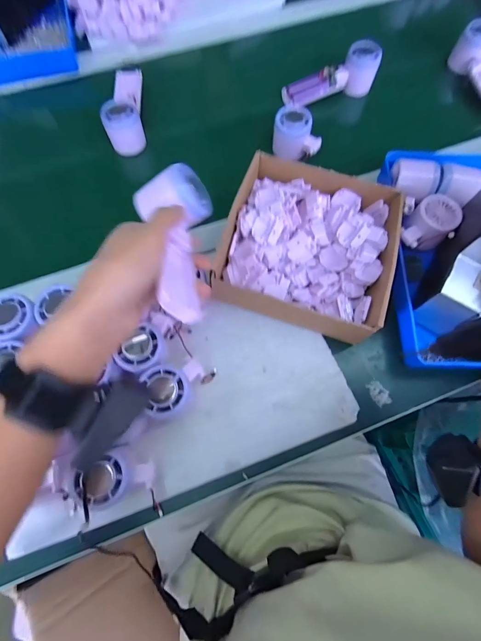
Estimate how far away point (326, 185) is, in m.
0.387
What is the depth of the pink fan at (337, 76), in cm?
53.5
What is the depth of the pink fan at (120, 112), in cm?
51.8
